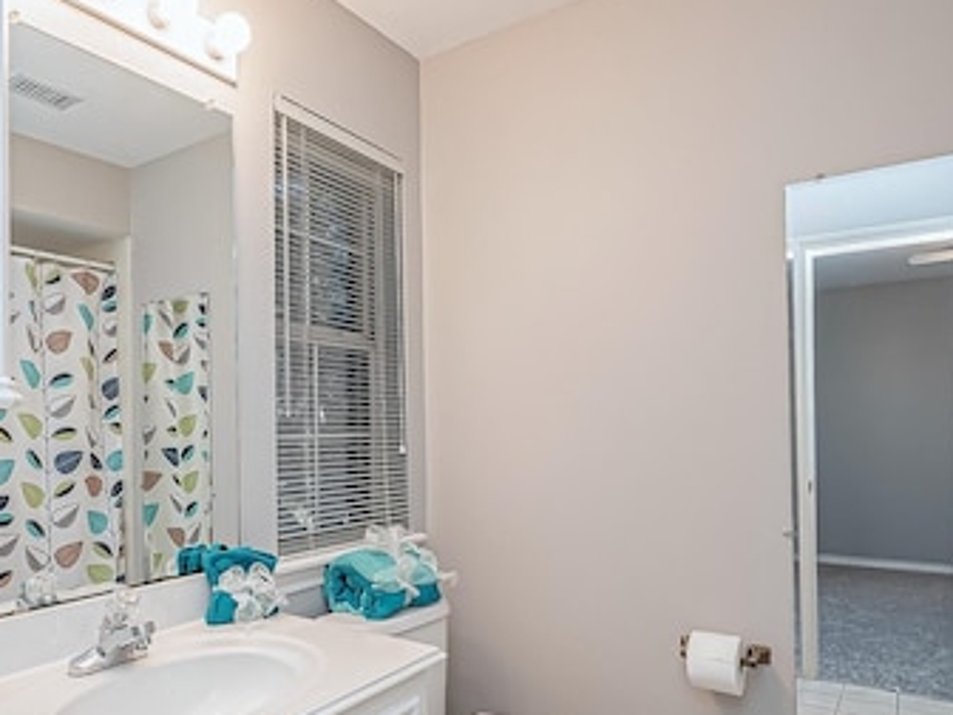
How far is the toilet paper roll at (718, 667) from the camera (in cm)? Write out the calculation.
Opposite edges: (714, 632), (714, 694)
Real span ≈ 14.7 cm
Span in pixels = 694 - 632 = 62 px
Focal length ≈ 700 px
Depth = focal length * real span / span in pixels = 700 * 14.7 / 62 = 166.0 cm
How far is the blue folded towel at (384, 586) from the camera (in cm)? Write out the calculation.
Opposite edges: (322, 584), (442, 584)
Real span ≈ 29.9 cm
Span in pixels = 442 - 322 = 120 px
Depth = focal length * real span / span in pixels = 700 * 29.9 / 120 = 174.4 cm
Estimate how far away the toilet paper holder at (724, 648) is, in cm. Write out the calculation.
Opposite edges: (678, 646), (772, 653)
Real span ≈ 22.4 cm
Span in pixels = sqrt((772 - 678)^2 + (653 - 646)^2) = 94 px
Depth = focal length * real span / span in pixels = 700 * 22.4 / 94 = 166.8 cm
